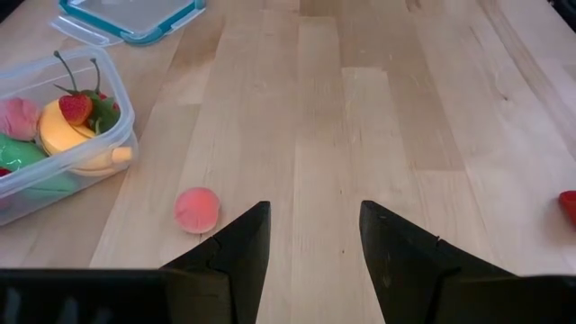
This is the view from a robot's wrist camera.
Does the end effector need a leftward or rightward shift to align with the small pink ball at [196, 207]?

Left.

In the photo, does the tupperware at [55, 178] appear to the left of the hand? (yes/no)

Yes.

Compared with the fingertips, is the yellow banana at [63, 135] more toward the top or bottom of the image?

Top.

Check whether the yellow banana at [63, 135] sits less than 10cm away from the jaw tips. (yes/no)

No.

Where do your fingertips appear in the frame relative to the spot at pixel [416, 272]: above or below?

Above.

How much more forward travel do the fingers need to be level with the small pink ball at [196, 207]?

8.2cm.

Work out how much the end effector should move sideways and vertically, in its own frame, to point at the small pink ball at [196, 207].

7.5cm to the left, 4.1cm down.

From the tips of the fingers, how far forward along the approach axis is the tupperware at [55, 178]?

9.3cm.

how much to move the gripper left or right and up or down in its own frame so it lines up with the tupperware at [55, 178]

17.9cm to the left, 2.4cm down.

